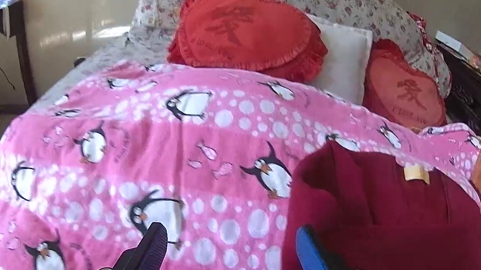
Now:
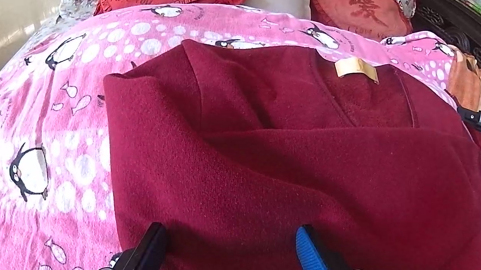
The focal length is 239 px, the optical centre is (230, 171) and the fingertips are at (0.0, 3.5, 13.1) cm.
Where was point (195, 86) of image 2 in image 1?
[337, 185]
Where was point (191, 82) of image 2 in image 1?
[335, 182]
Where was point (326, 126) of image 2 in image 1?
[404, 223]
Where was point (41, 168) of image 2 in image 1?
[176, 219]
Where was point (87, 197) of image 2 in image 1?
[229, 256]
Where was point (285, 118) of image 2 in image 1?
[382, 215]
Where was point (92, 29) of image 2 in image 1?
[217, 89]
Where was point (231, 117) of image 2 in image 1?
[356, 213]
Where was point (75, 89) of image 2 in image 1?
[214, 152]
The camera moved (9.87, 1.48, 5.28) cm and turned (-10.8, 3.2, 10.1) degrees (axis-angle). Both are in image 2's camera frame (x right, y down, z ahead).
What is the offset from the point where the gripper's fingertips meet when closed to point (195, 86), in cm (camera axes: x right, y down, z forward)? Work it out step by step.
Match in image 1: (337, 185)
Lens distortion: too large to triangulate
Estimated depth ~ 14.1 cm
Right of the camera ~ -2.2 cm
Down from the camera ~ -5.3 cm
From the fingertips = (right, down, depth) - fingertips = (-2.2, -5.3, 14.1) - (0.0, 3.5, 13.1) = (-2.2, -8.8, 1.0) cm
Is that point where the fingertips would close? no
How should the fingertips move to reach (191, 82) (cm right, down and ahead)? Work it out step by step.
Match in image 1: (335, 182)
Lens distortion: too large to triangulate
Estimated depth ~ 14.2 cm
Right of the camera ~ -2.4 cm
Down from the camera ~ -5.6 cm
From the fingertips = (right, down, depth) - fingertips = (-2.4, -5.6, 14.2) - (0.0, 3.5, 13.1) = (-2.4, -9.1, 1.1) cm
Is that point where the fingertips would close? no
